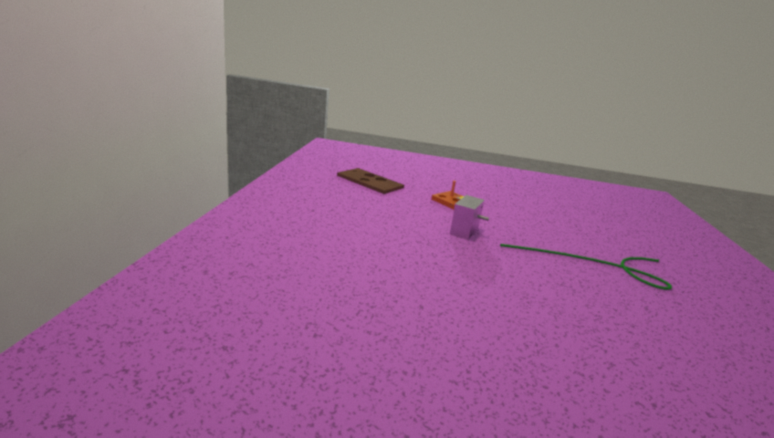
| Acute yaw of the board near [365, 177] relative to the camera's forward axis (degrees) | 54 |
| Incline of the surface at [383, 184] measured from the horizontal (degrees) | 4 |
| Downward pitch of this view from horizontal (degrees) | 23 |
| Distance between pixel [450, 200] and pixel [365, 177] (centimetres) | 20.2 |
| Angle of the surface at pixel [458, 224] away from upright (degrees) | 0 |
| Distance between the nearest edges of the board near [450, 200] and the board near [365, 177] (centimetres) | 7.6 |
